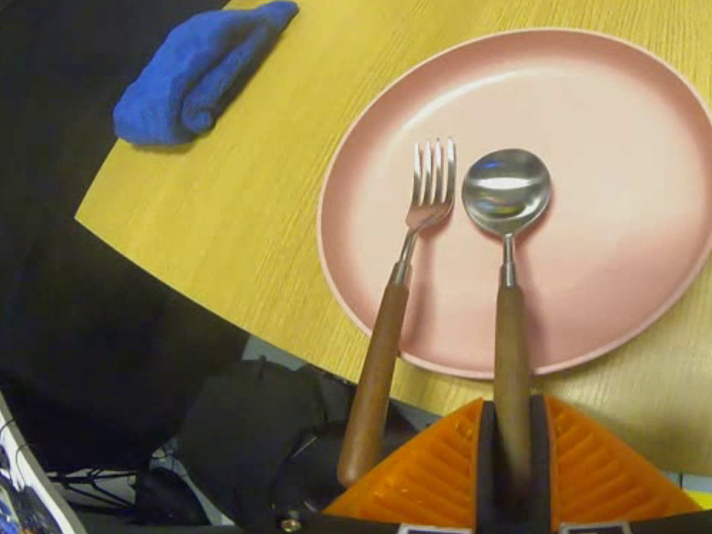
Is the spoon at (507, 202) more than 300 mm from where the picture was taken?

Nope.

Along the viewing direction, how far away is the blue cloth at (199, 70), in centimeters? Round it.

About 39 cm.

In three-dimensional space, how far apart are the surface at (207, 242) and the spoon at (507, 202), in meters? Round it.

About 0.23 m.

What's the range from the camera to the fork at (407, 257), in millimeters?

About 208 mm.

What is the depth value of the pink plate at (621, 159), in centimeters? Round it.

About 18 cm.

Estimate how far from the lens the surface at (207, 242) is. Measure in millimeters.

About 343 mm.

